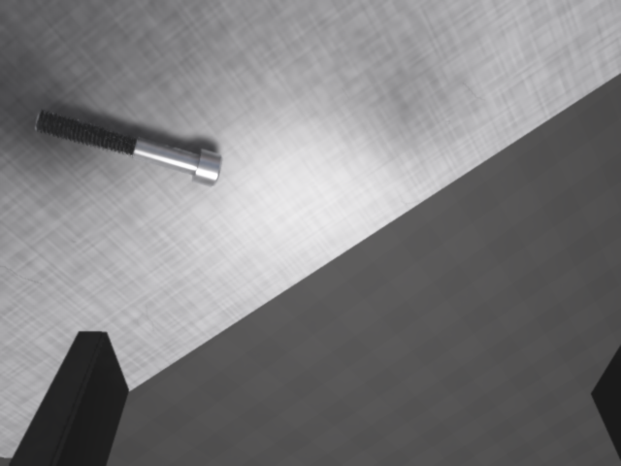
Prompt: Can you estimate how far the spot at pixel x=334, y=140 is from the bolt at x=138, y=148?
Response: 0.053 metres

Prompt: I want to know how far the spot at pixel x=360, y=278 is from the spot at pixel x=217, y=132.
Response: 0.068 metres

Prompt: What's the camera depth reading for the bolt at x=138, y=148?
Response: 0.134 metres

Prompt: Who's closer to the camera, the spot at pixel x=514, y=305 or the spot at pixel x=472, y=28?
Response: The spot at pixel x=472, y=28

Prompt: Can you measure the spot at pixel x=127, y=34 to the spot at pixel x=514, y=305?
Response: 0.156 metres

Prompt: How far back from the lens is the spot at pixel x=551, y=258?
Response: 0.187 metres

